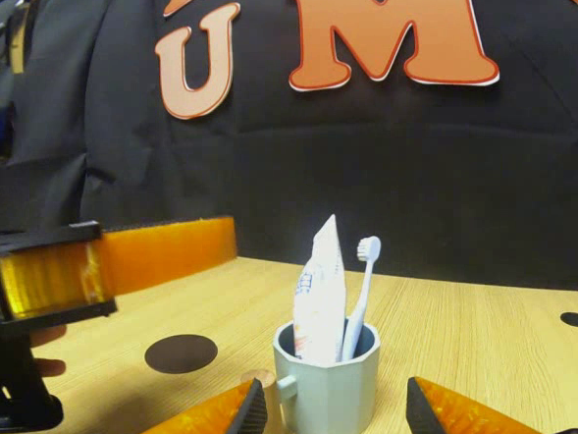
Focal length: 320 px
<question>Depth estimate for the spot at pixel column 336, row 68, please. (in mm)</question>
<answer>Maybe 478 millimeters.</answer>
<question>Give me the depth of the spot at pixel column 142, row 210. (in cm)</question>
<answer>The depth is 76.7 centimeters.</answer>
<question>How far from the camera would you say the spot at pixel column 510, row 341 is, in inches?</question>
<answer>It's about 11.5 inches away.</answer>
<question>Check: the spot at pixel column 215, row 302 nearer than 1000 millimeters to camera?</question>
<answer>yes</answer>
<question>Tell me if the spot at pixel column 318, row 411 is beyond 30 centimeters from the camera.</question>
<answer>no</answer>
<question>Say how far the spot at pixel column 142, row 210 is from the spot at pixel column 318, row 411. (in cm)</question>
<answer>I get 73.1 centimeters.</answer>
